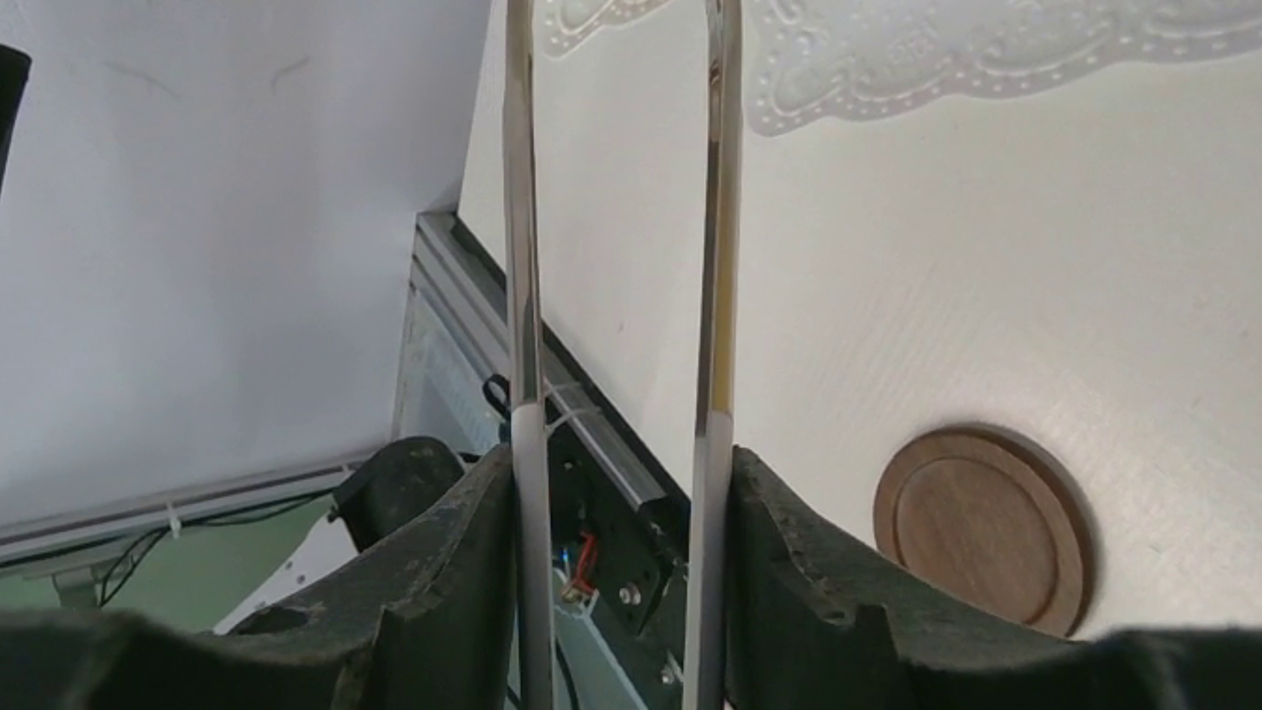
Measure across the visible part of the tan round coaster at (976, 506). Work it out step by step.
True span: about 8.2 cm
Edge pixels: (885, 474), (1090, 565)
Span in pixels = sqrt((1090 - 885)^2 + (565 - 474)^2) = 224 px
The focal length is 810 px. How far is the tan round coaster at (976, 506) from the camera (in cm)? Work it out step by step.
Distance = focal length * true span / span in pixels = 810 * 8.2 / 224 = 29.7 cm
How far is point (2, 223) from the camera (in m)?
0.545
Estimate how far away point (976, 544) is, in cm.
30.4
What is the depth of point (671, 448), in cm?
46.4
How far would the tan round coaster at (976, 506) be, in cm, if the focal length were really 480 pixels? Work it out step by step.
Distance = focal length * true span / span in pixels = 480 * 8.2 / 224 = 17.6 cm
